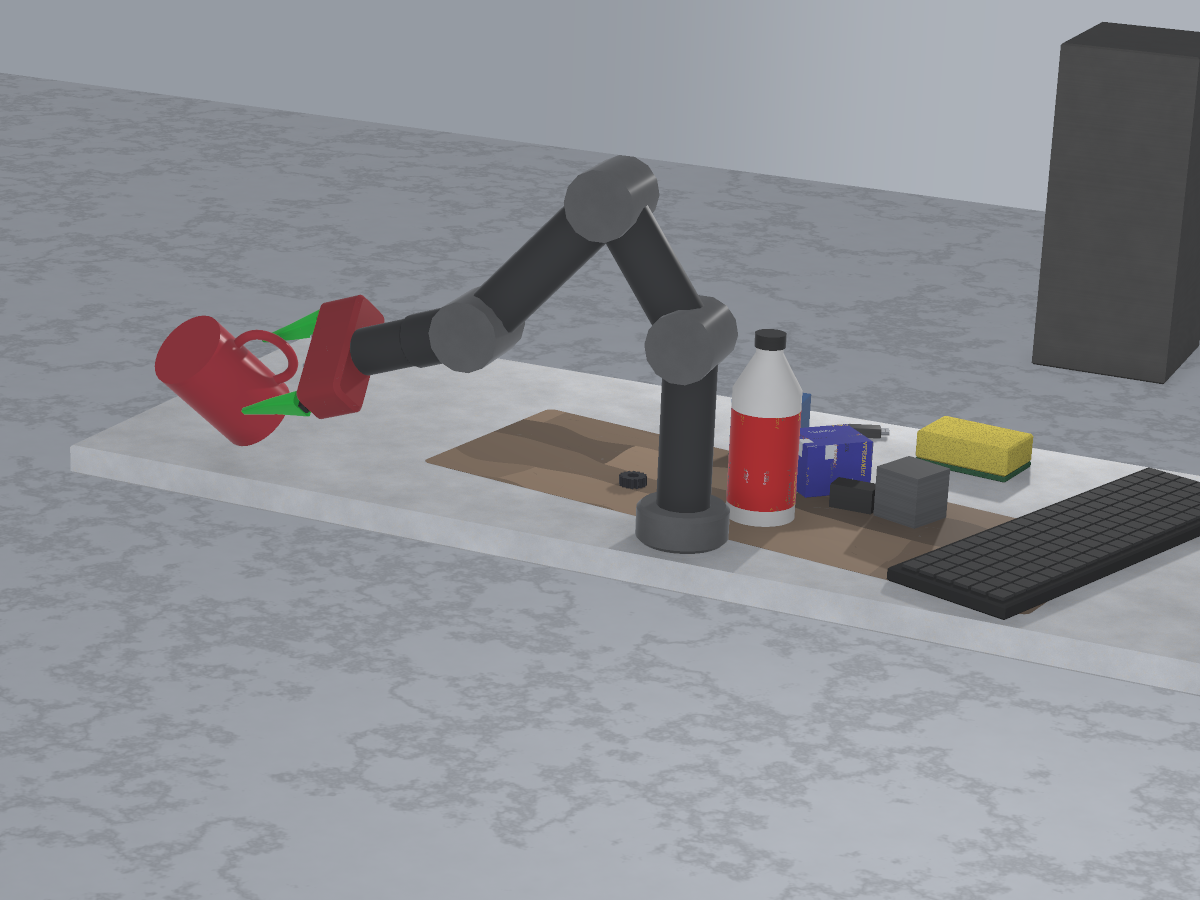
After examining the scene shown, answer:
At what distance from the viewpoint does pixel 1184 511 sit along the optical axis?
2622mm

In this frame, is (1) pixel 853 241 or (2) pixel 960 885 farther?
(1) pixel 853 241

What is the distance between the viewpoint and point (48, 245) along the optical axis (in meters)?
6.438

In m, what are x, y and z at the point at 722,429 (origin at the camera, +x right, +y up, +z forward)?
(0.130, 0.022, 2.862)

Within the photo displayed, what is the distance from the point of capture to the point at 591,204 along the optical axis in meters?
2.433

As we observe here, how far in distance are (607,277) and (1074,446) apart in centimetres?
147.2

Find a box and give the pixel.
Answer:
(831, 458)

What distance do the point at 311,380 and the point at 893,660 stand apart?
6.039ft

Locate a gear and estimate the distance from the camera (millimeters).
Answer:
(632,479), 2665 millimeters

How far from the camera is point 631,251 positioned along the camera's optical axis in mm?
2445

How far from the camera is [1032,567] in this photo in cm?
245.4

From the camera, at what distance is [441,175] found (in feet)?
23.990

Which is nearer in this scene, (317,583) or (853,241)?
(317,583)

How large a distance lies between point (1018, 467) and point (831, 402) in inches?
107.28

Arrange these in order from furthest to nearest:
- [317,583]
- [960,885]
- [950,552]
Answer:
[317,583] → [960,885] → [950,552]

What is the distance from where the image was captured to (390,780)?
12.219 ft

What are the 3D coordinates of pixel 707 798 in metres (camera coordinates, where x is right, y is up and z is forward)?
(0.147, -0.478, 3.708)

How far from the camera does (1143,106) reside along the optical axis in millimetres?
5538

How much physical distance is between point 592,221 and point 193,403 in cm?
46.5
